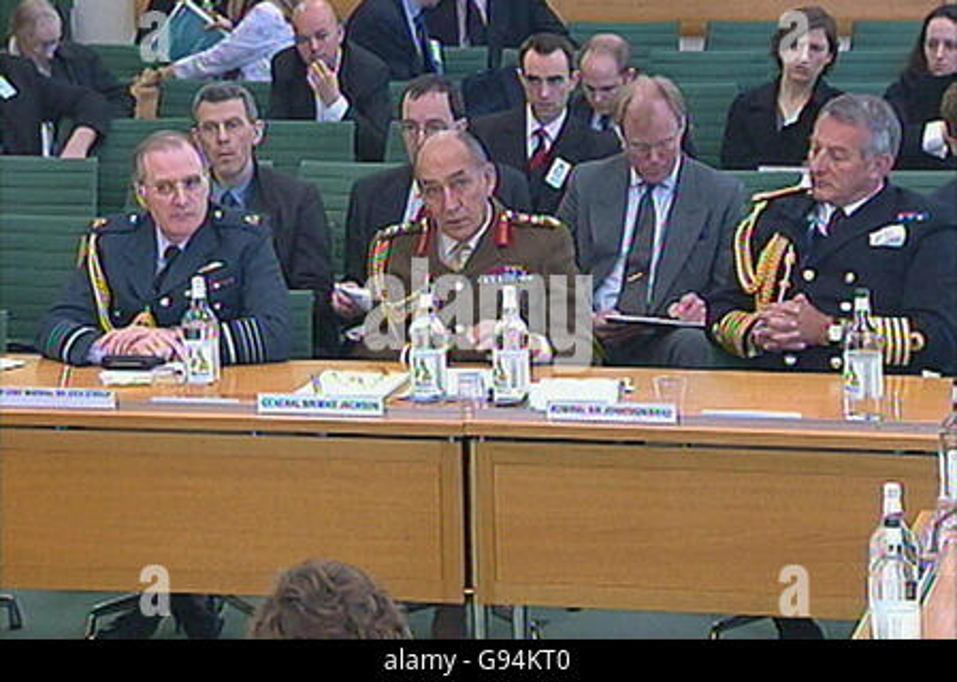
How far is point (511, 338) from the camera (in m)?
8.328
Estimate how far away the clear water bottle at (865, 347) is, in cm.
823.4
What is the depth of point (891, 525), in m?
5.818
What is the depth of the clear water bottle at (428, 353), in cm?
843.0
